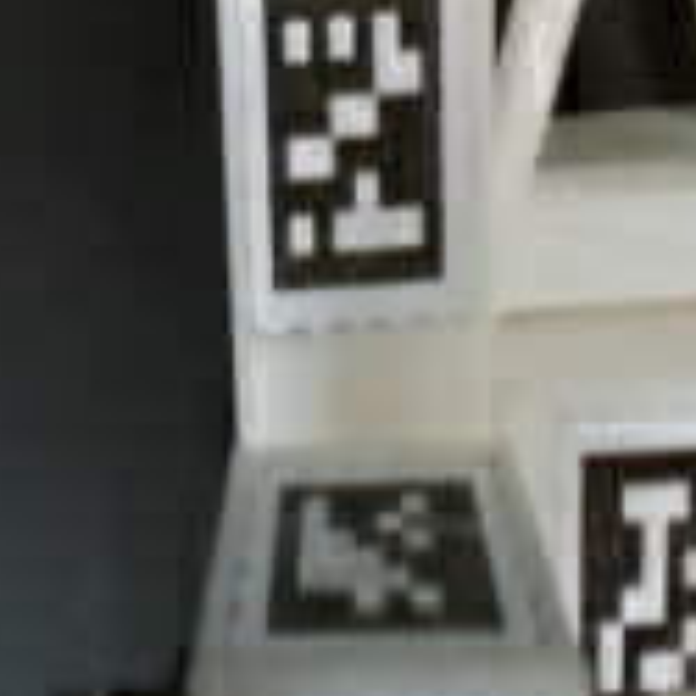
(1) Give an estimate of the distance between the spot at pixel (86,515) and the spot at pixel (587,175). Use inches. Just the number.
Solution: 5.6
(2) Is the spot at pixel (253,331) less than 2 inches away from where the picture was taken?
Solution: No.
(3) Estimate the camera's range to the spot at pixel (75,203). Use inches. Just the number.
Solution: 7.9
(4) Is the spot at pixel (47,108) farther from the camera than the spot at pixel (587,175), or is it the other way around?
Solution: spot at pixel (47,108)
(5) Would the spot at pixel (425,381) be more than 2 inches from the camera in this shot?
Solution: Yes.
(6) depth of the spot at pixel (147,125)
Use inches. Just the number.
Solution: 7.8
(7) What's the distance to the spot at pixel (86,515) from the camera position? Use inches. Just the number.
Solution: 8.4
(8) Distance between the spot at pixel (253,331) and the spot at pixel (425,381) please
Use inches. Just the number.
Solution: 0.8
